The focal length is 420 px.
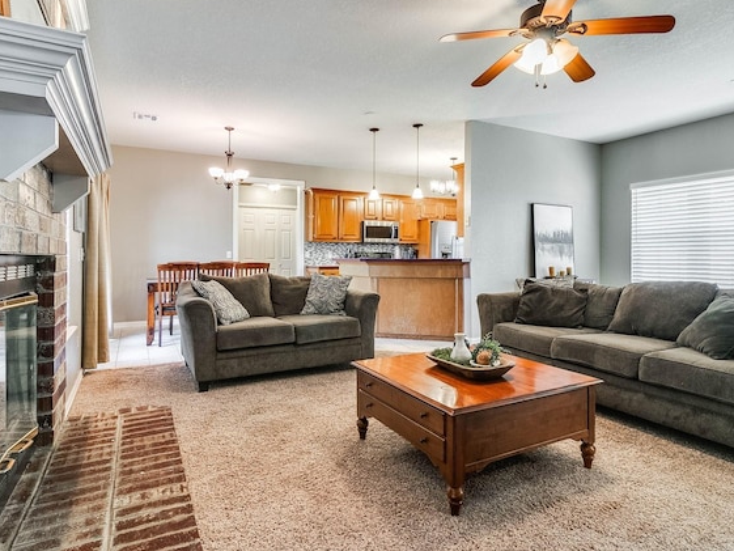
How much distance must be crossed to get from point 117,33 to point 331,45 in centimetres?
156

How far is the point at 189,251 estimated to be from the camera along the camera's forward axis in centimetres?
673

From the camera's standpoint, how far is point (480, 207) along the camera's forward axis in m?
5.30

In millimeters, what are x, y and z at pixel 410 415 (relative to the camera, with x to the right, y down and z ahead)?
(197, 639, 1918)

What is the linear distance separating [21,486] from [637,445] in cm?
299

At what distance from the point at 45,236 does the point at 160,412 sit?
132cm

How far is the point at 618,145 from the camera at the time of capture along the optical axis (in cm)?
616

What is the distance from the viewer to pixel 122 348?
4759mm

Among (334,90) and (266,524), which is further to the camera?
(334,90)

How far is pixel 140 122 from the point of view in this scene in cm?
520

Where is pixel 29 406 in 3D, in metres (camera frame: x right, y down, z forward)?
(-1.67, 0.65, 2.09)

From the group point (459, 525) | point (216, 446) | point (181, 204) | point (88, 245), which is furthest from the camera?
point (181, 204)

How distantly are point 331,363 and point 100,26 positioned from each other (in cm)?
307

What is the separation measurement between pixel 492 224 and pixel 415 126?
62.0 inches

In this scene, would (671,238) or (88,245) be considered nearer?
(88,245)

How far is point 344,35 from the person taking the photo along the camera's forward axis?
3.17 m

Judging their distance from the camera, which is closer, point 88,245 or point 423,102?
point 88,245

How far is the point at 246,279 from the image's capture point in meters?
4.08

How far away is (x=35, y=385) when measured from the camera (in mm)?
2188

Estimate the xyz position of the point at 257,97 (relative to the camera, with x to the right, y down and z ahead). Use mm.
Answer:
(-1134, -1834, 4419)

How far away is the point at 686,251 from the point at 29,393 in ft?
22.1

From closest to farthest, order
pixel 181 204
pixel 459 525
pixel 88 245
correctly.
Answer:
pixel 459 525
pixel 88 245
pixel 181 204

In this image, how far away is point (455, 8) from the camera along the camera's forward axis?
283 centimetres
